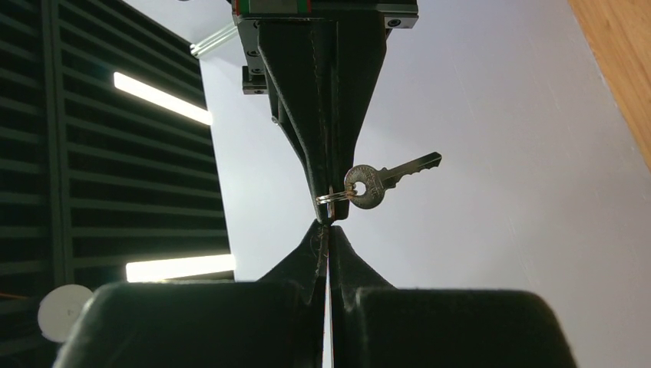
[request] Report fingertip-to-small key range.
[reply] 0.044 m
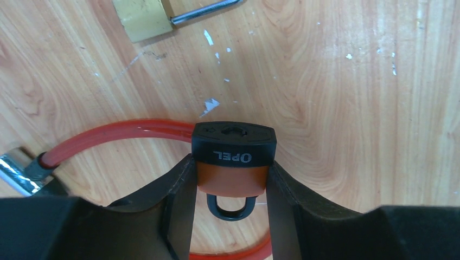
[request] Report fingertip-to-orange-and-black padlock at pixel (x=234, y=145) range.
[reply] 0.029 m
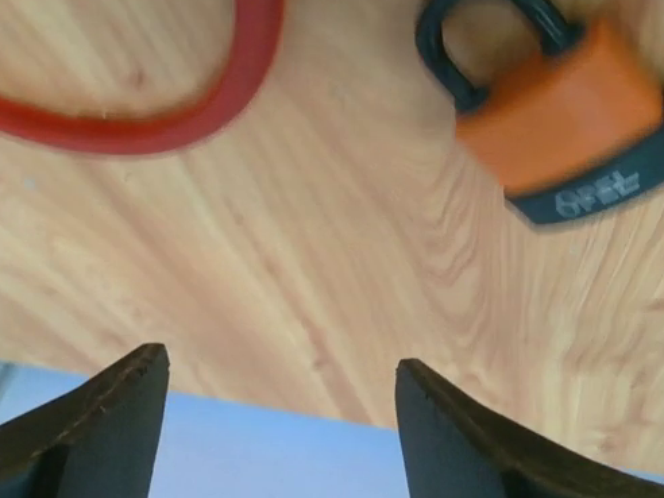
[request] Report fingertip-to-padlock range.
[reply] 0.089 m
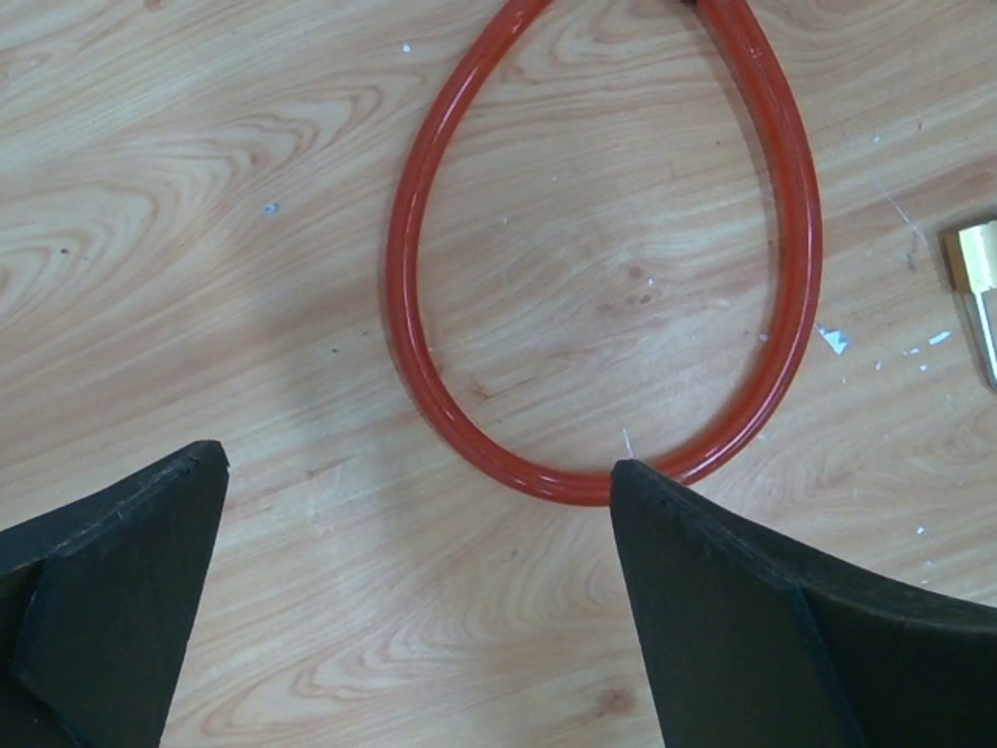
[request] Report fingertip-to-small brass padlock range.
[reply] 0.254 m
